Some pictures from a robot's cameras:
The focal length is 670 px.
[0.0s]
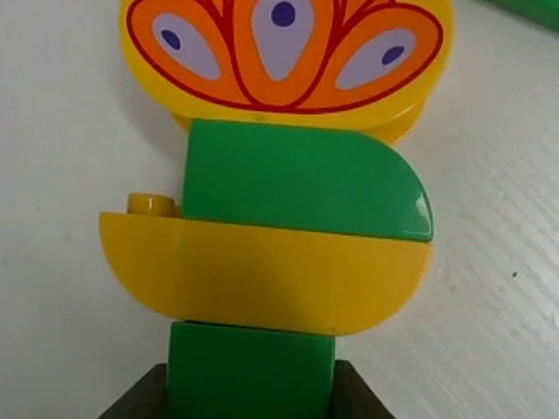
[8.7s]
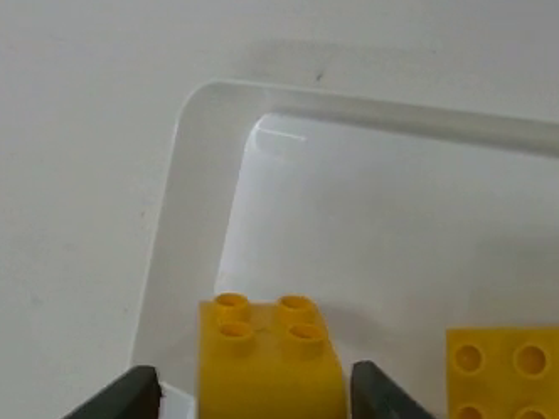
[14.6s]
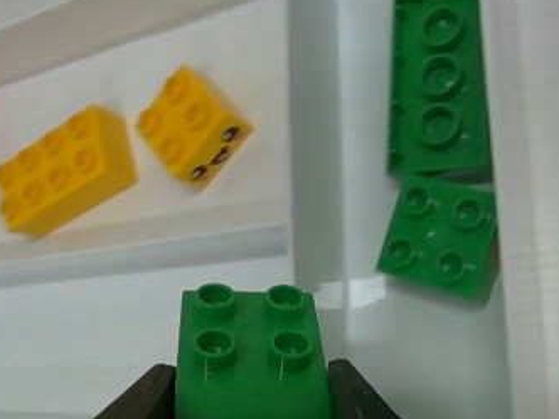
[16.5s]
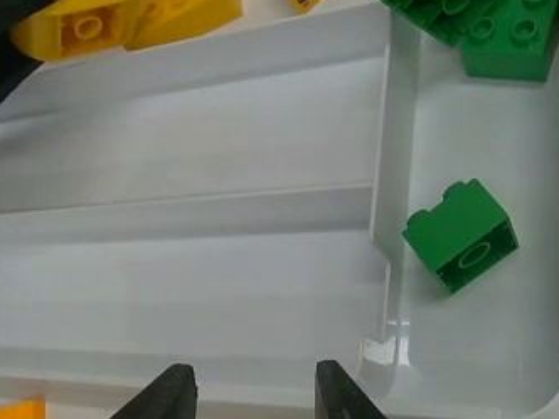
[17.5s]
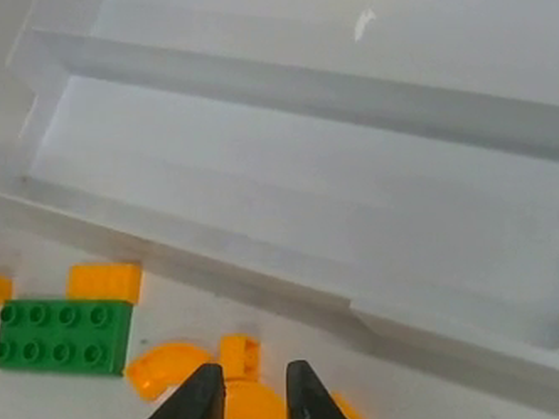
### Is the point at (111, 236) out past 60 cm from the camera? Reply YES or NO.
NO

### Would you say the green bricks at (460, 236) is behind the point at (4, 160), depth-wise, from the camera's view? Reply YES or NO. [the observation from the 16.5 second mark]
NO

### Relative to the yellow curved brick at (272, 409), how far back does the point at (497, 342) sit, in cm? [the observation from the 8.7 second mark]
about 3.4 cm

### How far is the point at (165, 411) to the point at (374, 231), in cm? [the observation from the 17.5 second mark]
about 15.8 cm

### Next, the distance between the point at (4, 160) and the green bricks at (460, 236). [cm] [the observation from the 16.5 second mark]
about 28.5 cm

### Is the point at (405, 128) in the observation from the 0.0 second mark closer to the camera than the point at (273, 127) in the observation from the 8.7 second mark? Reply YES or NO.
YES

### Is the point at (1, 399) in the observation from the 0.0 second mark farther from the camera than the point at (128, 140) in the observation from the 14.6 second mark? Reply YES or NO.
NO

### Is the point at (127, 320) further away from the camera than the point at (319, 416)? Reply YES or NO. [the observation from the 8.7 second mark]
YES

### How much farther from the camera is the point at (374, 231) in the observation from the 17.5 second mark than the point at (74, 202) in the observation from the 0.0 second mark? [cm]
8.6 cm

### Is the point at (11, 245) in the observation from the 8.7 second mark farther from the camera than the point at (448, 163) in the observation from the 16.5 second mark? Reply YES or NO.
YES

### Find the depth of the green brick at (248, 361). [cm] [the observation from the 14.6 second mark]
about 13.9 cm

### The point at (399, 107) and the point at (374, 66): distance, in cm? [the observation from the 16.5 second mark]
about 4.2 cm

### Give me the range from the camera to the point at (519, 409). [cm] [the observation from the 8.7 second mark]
about 16.3 cm

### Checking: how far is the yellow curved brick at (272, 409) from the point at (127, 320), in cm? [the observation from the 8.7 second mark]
about 16.0 cm

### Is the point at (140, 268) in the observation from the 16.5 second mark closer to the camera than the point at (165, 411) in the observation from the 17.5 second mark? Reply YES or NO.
NO

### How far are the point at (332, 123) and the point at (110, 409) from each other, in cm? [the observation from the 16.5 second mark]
about 16.6 cm

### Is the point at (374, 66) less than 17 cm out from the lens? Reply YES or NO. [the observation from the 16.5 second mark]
NO

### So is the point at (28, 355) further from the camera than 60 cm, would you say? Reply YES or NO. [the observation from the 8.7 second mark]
NO

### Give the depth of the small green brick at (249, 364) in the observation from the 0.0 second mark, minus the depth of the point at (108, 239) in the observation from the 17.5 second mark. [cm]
-16.8 cm

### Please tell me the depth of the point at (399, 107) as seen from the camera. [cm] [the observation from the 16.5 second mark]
about 26.7 cm

